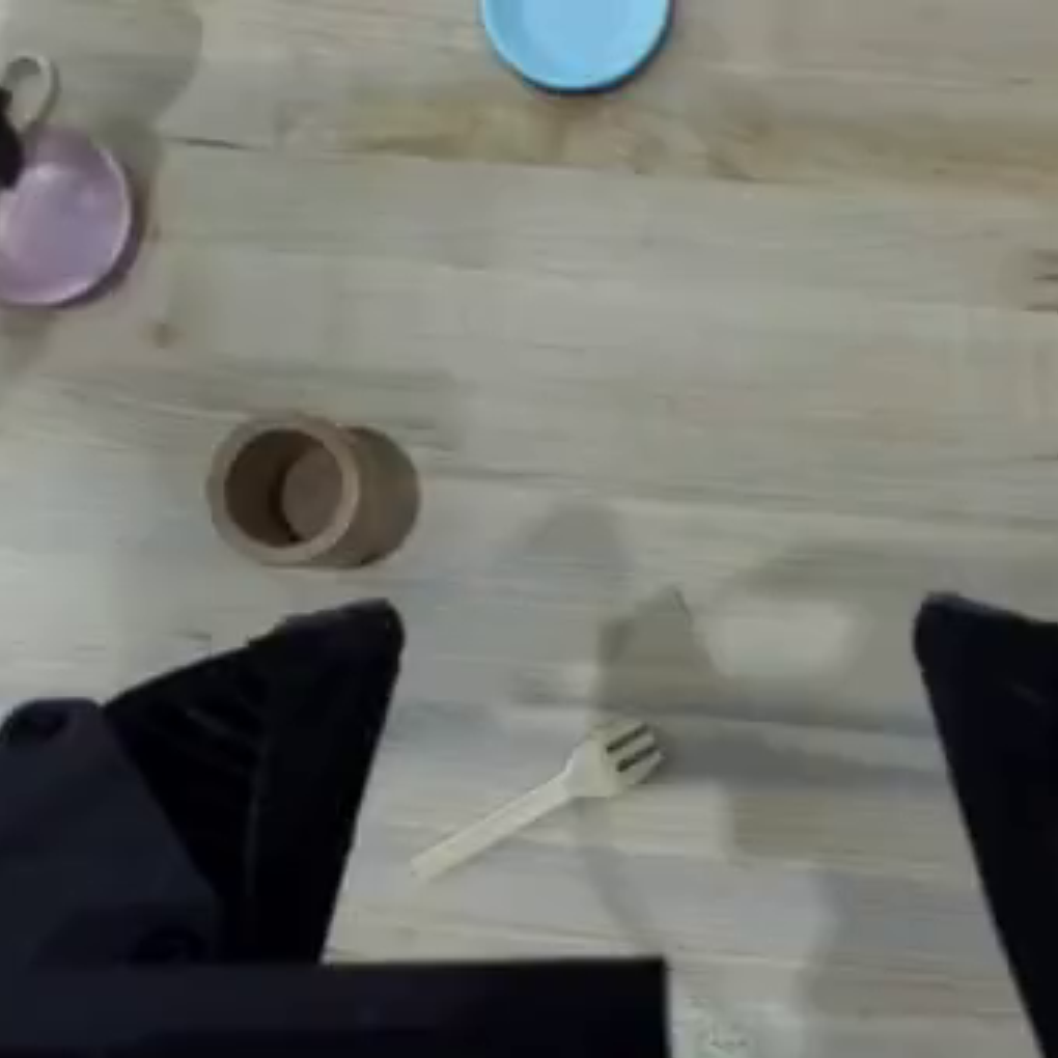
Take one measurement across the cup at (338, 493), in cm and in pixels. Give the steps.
Actual size ~ 8.1 cm
Edges: (206, 493), (418, 493)
Size in the image = 418 - 206 = 212 px
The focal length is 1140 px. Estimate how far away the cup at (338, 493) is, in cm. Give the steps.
Depth = focal length * actual size / size in the image = 1140 * 8.1 / 212 = 43.6 cm
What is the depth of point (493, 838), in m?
0.468
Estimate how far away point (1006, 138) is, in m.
0.476
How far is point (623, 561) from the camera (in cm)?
47.3
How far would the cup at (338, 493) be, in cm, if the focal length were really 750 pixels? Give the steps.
Depth = focal length * actual size / size in the image = 750 * 8.1 / 212 = 28.7 cm
